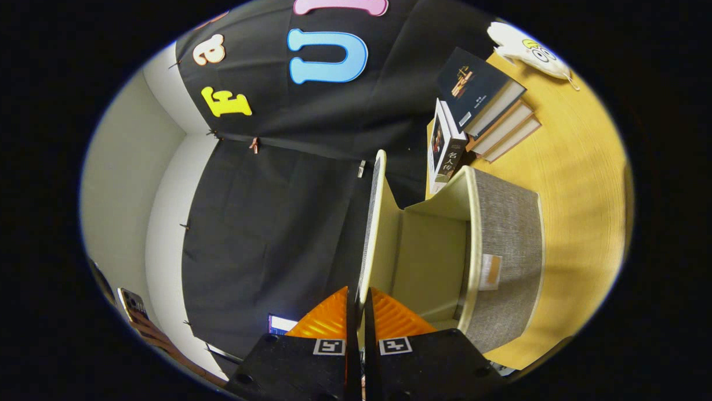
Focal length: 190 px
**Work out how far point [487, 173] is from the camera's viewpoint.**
0.17 m

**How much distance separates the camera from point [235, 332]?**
0.80 m

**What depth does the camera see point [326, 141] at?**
1.05 m

